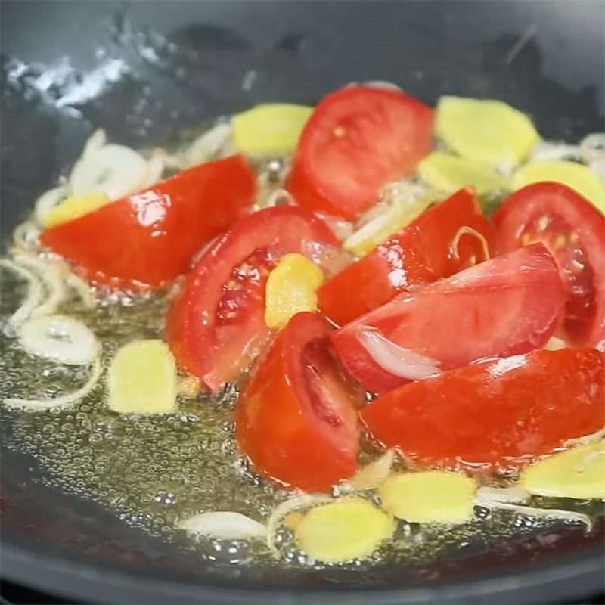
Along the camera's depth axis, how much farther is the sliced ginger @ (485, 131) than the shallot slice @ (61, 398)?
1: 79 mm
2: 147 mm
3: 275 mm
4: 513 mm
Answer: 1
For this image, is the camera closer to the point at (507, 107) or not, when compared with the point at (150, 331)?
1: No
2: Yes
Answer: 1
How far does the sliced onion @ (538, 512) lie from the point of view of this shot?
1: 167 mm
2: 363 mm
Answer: 2
